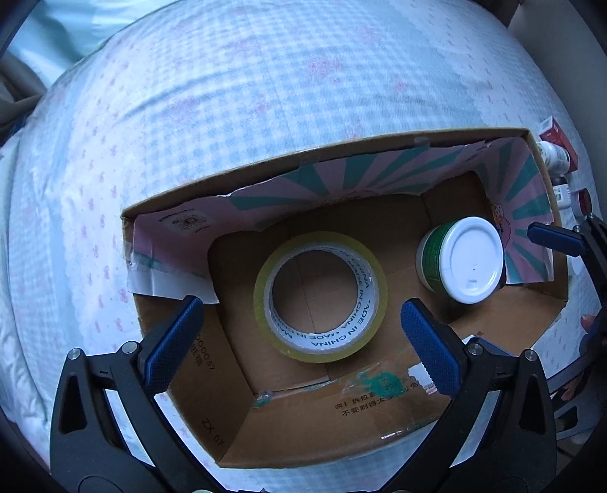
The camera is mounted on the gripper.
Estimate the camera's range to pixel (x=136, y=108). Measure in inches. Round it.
8in.
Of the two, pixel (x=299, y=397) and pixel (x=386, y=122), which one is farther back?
Pixel (x=386, y=122).
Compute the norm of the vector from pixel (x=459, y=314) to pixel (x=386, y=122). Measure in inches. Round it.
8in.
